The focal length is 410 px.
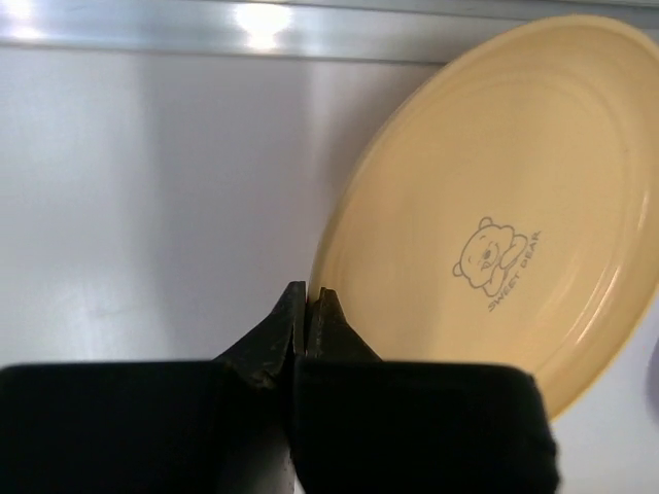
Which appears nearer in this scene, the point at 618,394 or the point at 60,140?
the point at 60,140

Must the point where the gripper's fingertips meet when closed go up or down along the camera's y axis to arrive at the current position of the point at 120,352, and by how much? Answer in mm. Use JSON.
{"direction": "down", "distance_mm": 32}

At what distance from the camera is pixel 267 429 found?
0.177 ft

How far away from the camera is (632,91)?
159 mm

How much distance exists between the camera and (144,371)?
34 mm

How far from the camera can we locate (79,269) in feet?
0.565

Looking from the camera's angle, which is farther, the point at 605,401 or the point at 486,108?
the point at 605,401

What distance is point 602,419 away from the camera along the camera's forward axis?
276 mm

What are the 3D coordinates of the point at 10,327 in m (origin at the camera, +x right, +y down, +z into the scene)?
(-0.141, 0.034, 0.177)

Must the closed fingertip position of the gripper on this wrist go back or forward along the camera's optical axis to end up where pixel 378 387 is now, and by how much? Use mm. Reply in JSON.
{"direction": "back", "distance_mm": 117}

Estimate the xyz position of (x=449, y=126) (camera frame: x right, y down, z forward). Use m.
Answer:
(0.046, -0.048, 0.154)

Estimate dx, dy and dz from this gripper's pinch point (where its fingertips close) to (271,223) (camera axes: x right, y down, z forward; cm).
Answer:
(-2.0, -2.9, 3.0)

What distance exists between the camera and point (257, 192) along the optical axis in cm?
17.3

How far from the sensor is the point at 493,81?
14.8 centimetres

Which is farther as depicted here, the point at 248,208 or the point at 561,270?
the point at 561,270

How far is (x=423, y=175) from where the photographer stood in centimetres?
16.0

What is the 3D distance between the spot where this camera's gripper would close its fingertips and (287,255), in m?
0.042

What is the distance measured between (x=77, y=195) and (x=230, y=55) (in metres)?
0.082

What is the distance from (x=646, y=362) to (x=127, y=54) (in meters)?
0.338

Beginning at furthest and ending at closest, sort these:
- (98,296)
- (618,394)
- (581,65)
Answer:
1. (618,394)
2. (98,296)
3. (581,65)

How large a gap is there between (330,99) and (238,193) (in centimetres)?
5.5

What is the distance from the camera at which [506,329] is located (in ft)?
0.664

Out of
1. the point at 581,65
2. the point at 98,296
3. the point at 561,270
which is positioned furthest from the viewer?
the point at 561,270

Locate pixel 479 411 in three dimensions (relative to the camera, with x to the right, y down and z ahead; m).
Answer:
(0.012, 0.013, 0.032)

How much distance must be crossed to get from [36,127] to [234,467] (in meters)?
0.159

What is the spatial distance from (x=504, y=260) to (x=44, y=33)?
8.07 inches

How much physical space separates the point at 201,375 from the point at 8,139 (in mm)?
166
